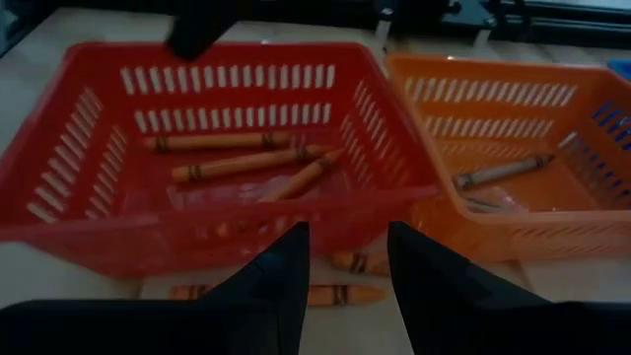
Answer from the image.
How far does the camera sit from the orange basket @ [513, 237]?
5.1 inches
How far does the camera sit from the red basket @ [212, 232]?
4.7 inches
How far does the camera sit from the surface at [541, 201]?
7.7 inches
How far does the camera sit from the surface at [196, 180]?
7.0 inches
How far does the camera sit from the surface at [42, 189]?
4.6 inches
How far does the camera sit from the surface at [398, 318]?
5.6 inches
